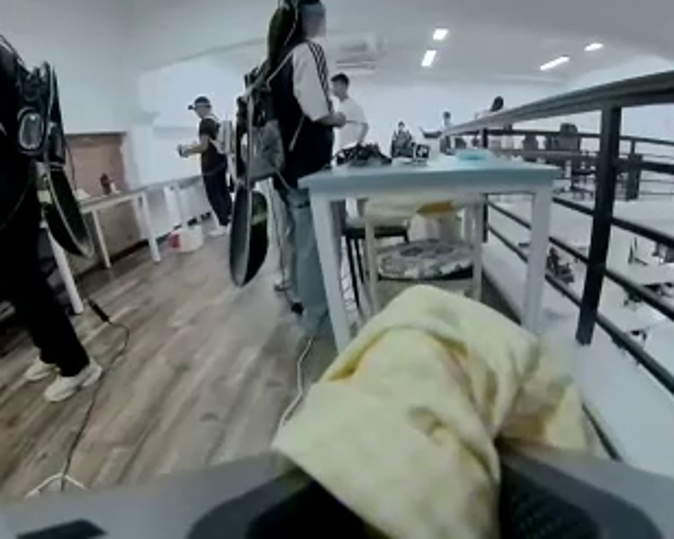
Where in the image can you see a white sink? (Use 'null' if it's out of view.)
null
Give me the range from the camera to the table at pixel <427, 185>. (Unit: metres) A rough figure will do. (Use 'null' if it's out of view.)
0.9
